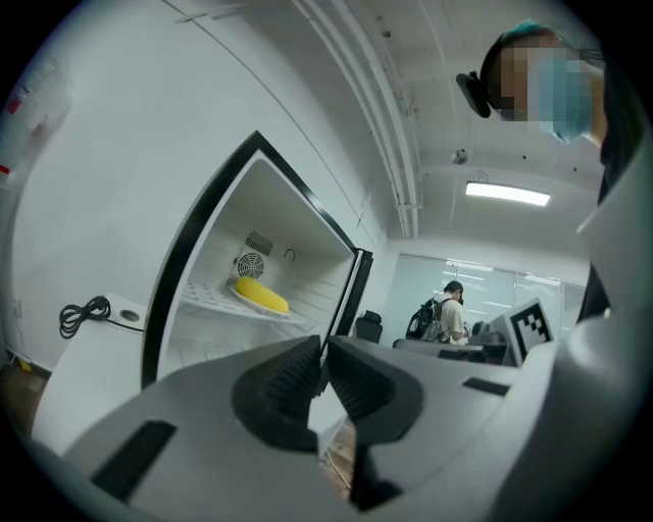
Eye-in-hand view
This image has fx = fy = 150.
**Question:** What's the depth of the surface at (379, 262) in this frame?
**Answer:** 280.0 centimeters

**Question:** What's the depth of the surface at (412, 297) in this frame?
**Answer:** 255.4 centimeters

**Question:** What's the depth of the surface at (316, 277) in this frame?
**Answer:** 50.6 centimeters

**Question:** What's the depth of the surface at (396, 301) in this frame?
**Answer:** 266.9 centimeters

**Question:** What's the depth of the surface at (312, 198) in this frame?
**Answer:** 29.3 centimeters

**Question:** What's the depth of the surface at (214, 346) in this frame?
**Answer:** 34.1 centimeters

